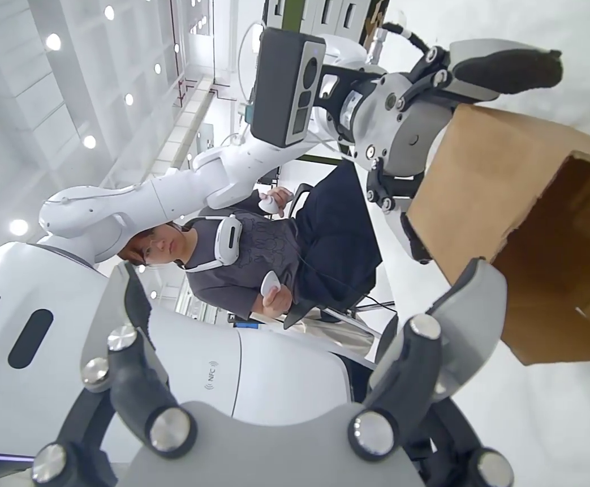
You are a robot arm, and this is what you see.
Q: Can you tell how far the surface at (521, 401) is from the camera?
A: Approximately 17.8cm.
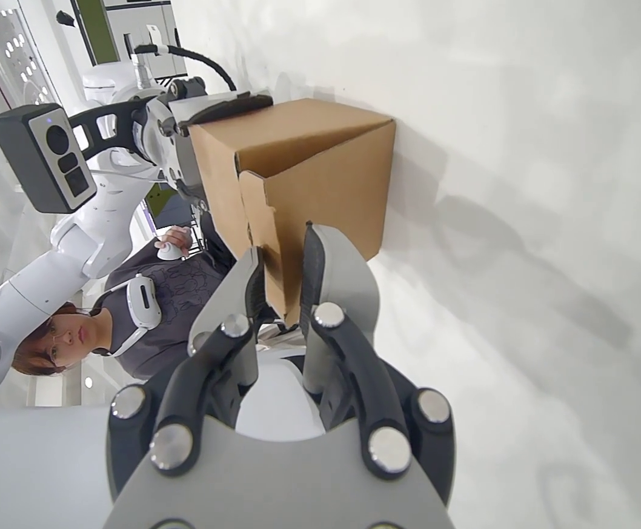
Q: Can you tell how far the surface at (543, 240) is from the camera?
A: Approximately 9.8cm.
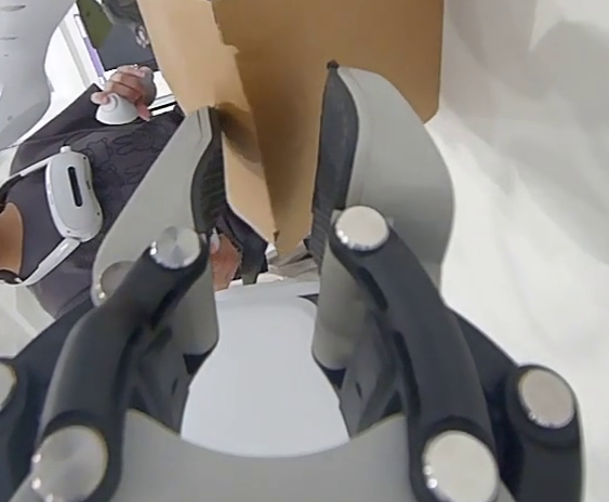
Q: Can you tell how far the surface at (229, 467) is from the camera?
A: Approximately 6.6cm.
